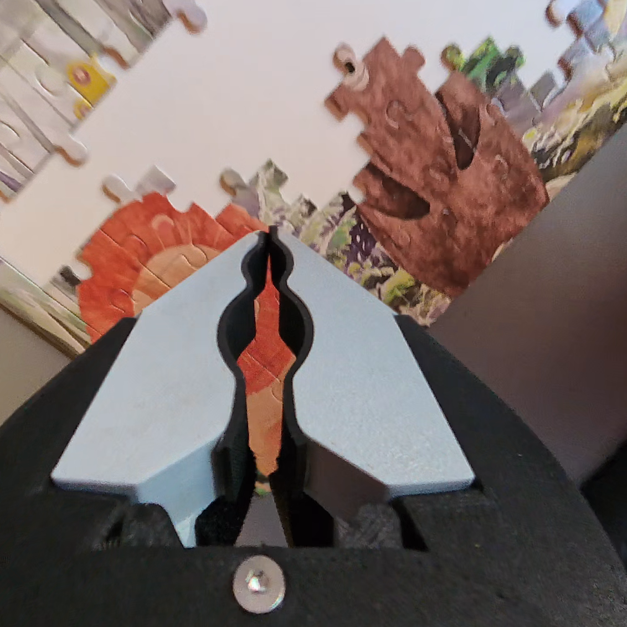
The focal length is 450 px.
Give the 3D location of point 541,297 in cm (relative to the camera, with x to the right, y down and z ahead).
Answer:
(11.1, -1.1, 23.6)

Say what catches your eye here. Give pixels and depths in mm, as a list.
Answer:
- brown tree stump (443, 167): 200 mm
- orange lion (143, 260): 177 mm
- jigsaw puzzle (316, 0): 165 mm

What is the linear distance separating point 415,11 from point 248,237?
0.131m

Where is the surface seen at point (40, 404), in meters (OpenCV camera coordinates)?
(-0.047, 0.015, 0.074)

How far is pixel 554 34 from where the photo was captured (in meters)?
0.196

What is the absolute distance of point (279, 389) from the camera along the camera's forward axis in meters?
0.212

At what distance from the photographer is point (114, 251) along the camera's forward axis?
0.567 ft

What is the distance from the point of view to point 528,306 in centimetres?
23.5

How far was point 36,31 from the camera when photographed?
0.466ft

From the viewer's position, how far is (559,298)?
0.239m

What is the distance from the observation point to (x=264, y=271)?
0.414 ft

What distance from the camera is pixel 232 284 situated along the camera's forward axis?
0.343 feet

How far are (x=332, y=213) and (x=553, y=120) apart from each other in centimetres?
11.2
